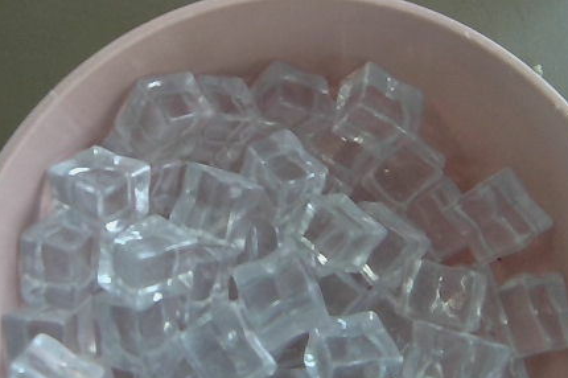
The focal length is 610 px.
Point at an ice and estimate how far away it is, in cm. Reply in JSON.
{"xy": [352, 357], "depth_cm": 19.4}
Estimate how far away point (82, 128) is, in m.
0.19
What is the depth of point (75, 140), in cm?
19.1
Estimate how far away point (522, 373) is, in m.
0.21
